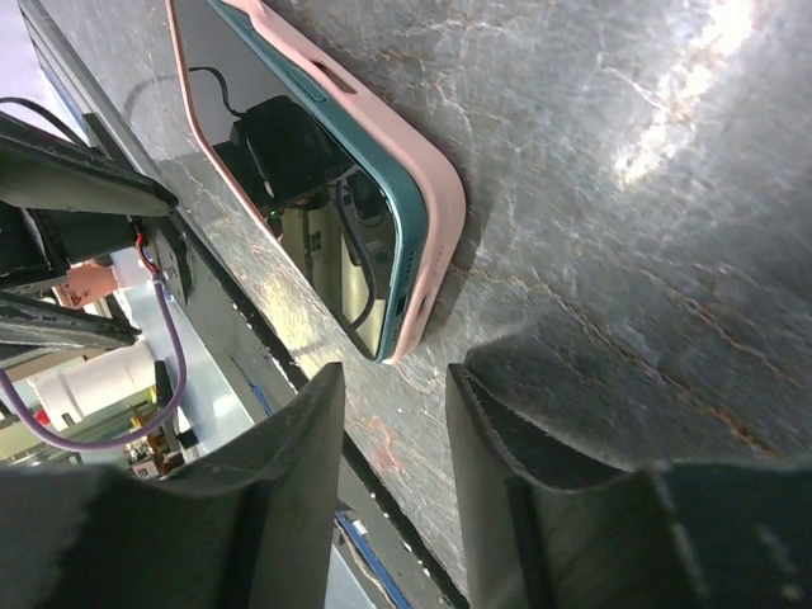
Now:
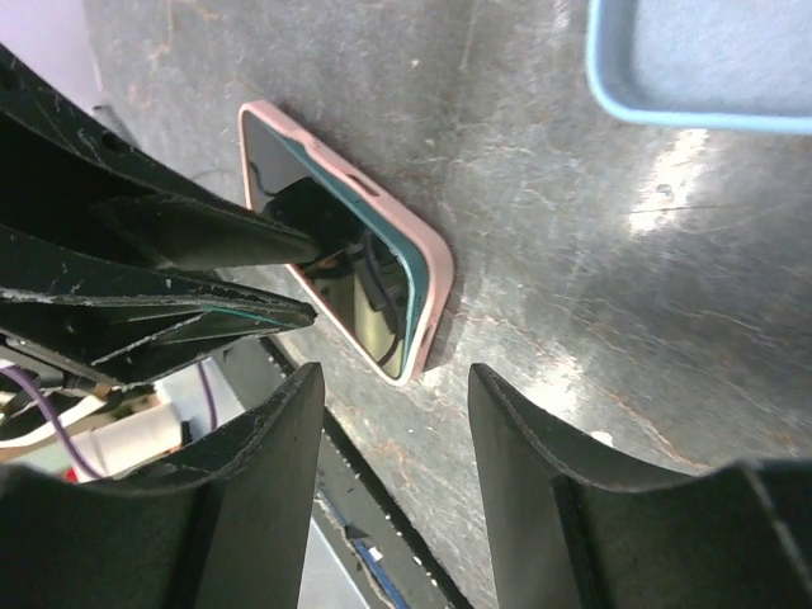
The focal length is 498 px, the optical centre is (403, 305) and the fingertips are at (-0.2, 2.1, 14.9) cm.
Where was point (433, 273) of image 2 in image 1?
[434, 212]
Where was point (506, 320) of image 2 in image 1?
[546, 286]
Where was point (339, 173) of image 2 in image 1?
[298, 57]
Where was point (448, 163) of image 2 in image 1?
[463, 29]
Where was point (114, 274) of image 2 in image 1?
out of view
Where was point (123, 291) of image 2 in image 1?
out of view
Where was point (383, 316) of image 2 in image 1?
[363, 272]
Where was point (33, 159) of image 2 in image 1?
out of view
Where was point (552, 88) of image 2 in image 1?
out of view
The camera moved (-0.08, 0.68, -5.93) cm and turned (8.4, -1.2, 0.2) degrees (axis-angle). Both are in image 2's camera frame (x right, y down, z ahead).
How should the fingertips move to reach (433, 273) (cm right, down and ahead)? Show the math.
Same point in image 1: (434, 212)
Lens distortion: small
With the camera's turn undone = (434, 212) rotated by (-8.4, 1.2, -0.2) degrees = (444, 286)
Disparity in y = 286 - 273 = 13 px
Pixels from centre = 286 - 305 = -19 px
Depth = (focal length * move down - pixels from centre * move ahead) / disparity = (498 * 0.68 - (-19) * (-5.93)) / 13 = (338.64 - 112.67) / 13 = 225.97 / 13 = 17.4 cm
Right of the camera = (x - centre x) * depth / focal length = (433 - 403) * 17.4 / 498 = 1.0 cm
Down from the camera = (y - centre y) * depth / focal length = (273 - 305) * 17.4 / 498 = -1.1 cm
Offset = (right, down, depth) - fingertips = (1.0, -1.1, 17.4) - (-0.2, 2.1, 14.9) = (1.2, -3.2, 2.5) cm
Is that point where the fingertips would close? no
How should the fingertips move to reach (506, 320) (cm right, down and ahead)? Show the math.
Same point in image 1: (546, 286)
Lens distortion: small
With the camera's turn undone = (546, 286) rotated by (-8.4, 1.2, -0.2) degrees = (558, 359)
Disparity in x = 558 - 506 = 52 px
Pixels from centre = 558 - 403 = 155 px
Depth = (focal length * move right - pixels from centre * move ahead) / disparity = (498 * (-0.08) - 155 * (-5.93)) / 52 = (-39.84 - (-919.15)) / 52 = 879.31 / 52 = 16.9 cm
Right of the camera = (x - centre x) * depth / focal length = (506 - 403) * 16.9 / 498 = 3.5 cm
Down from the camera = (y - centre y) * depth / focal length = (320 - 305) * 16.9 / 498 = 0.5 cm
Offset = (right, down, depth) - fingertips = (3.5, 0.5, 16.9) - (-0.2, 2.1, 14.9) = (3.7, -1.6, 2.0) cm
Is that point where the fingertips would close? no
